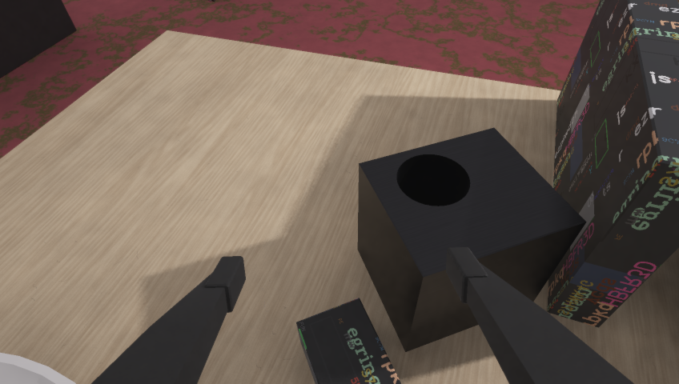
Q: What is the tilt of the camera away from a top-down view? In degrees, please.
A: Roughly 43°.
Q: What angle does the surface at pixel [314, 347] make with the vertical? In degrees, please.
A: Roughly 90°.
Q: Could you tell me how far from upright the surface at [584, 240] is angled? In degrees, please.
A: Roughly 0°.
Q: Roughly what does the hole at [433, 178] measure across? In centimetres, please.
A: Roughly 4 cm.
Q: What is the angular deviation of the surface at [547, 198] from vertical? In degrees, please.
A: Roughly 90°.
